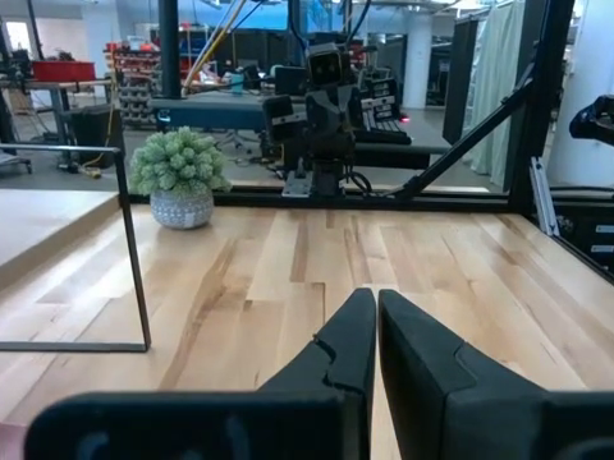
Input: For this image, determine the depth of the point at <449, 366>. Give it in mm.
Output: 64 millimetres
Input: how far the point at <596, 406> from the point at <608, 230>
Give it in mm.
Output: 983 millimetres
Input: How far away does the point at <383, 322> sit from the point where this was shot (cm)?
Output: 8.9 centimetres
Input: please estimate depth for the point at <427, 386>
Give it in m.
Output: 0.063 metres
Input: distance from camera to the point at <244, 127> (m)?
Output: 1.310 metres
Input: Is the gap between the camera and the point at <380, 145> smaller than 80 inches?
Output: yes
